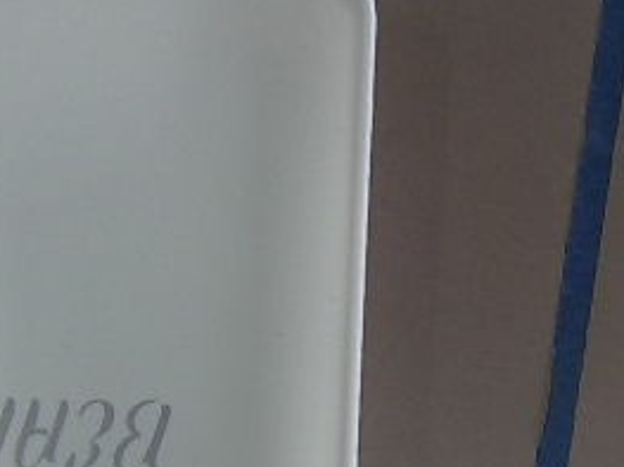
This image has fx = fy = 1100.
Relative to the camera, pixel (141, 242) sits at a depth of 342 mm.
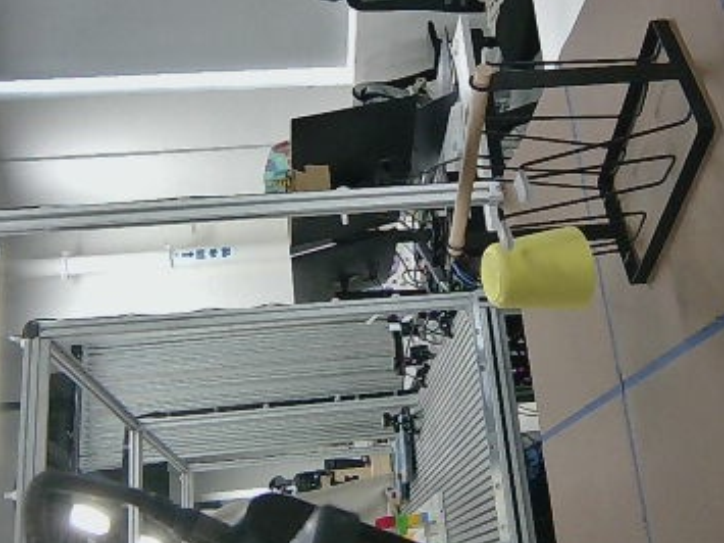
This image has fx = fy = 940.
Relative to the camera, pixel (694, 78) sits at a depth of 734 mm.
